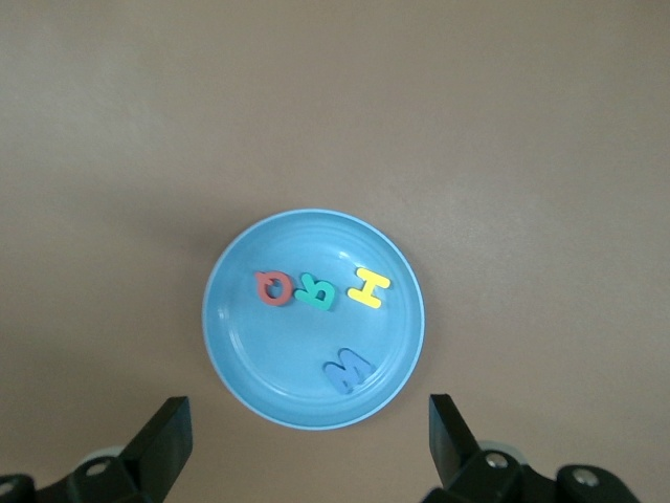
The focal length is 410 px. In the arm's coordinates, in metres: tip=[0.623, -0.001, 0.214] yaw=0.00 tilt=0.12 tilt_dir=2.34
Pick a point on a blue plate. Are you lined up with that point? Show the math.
Blue plate: at (315, 341)
Spot straight below the gripper: (343, 310)
Offset right in the picture ~ -0.026 m
Offset up in the picture ~ -0.028 m
Picture right, in the arm's axes = (cos(yaw), sin(yaw)) = (cos(0.00), sin(0.00)) = (1.000, 0.000)
Picture up, in the arm's axes = (-sin(yaw), cos(yaw)) = (0.000, 1.000)
Move = offset right * picture right + offset up * picture up = -0.026 * (1.000, 0.000) + (-0.028) * (0.000, 1.000) = (-0.026, -0.028) m
New position = tip + move = (0.623, -0.001) + (-0.026, -0.028) = (0.597, -0.029) m
Length of the move = sqrt((-0.026)**2 + (-0.028)**2) = 0.038 m
Lined up (within 0.02 m)? 0.038 >= 0.02, so no
